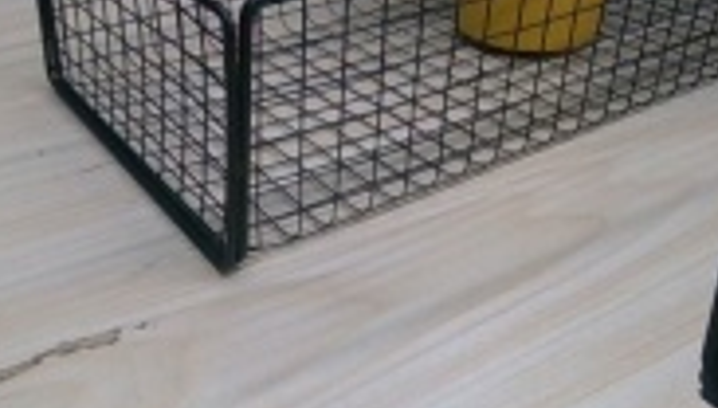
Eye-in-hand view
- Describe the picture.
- A dark wire mesh basket with a yellow, round-bottomed object in it sits on a pale wood-look surface.
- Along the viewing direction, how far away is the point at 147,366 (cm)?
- around 20.6 cm
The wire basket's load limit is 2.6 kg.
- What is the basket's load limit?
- 2.6 kg
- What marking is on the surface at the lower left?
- There is a dark, jagged crack-like line in the pale wood-look surface.
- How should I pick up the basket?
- Grip it by its thick outer frame and keep it level so nothing inside tips over.
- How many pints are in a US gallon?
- There are 8 US pints in a US gallon.
